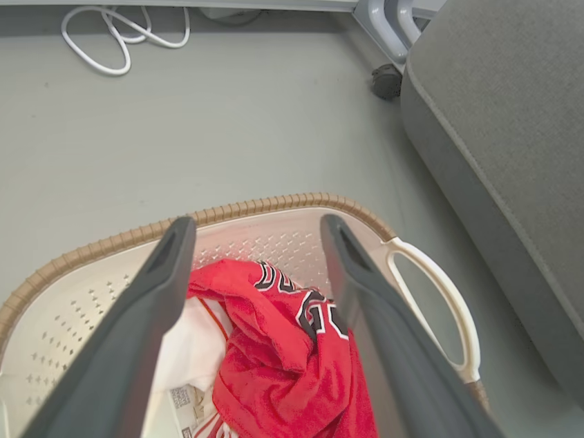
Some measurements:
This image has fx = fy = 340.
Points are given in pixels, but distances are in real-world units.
the spot at pixel (477, 66)–the spot at pixel (451, 266) distance:
26.8 cm
the spot at pixel (200, 305) camera distance:
31.7 cm
the spot at pixel (477, 66) distance to camera:
39.6 cm
the spot at pixel (81, 155) depth from viewpoint:
39.4 cm
the spot at pixel (473, 298) vs the spot at pixel (45, 236) depth delta:
14.2 cm
